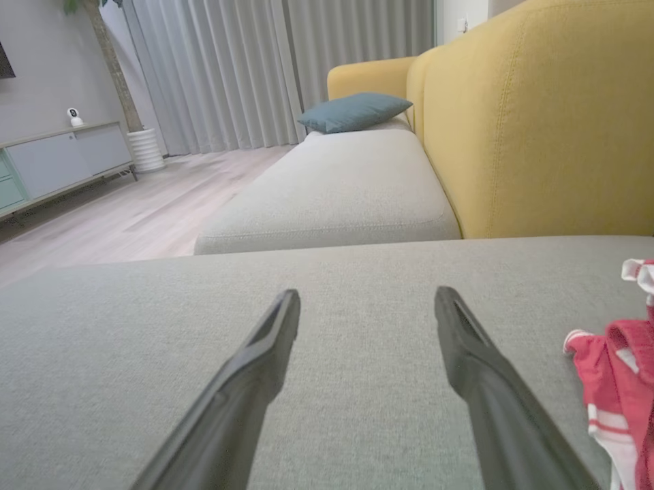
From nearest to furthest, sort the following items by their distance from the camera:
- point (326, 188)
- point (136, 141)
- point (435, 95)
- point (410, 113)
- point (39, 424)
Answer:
point (39, 424)
point (326, 188)
point (435, 95)
point (410, 113)
point (136, 141)

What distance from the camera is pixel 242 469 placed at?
0.064 metres

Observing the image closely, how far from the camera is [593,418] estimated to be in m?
0.172

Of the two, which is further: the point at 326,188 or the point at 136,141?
the point at 136,141

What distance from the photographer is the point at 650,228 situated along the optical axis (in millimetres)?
502

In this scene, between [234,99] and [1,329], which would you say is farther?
[234,99]

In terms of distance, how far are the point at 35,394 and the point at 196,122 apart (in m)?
4.136

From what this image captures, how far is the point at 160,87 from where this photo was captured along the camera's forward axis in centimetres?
388.4

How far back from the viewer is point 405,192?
0.735 meters

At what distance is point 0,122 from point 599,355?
10.979 feet

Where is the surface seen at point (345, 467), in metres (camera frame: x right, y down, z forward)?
(0.011, 0.138, 0.196)

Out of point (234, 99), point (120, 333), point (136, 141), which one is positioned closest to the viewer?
point (120, 333)

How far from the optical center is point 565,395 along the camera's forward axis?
0.677 feet

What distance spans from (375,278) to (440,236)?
1.036ft

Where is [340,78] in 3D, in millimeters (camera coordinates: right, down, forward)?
(118, -1316, 2762)

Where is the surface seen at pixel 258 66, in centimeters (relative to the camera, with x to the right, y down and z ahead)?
(-67.9, -180.2, 361.1)

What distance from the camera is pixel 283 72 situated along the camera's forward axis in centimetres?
359.2

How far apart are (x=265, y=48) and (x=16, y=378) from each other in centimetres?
382.5

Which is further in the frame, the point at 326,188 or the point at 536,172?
the point at 326,188

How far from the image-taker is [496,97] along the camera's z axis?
49.6 cm

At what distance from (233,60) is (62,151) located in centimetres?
190.3

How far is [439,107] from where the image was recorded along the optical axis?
0.999m

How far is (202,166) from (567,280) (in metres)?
3.420
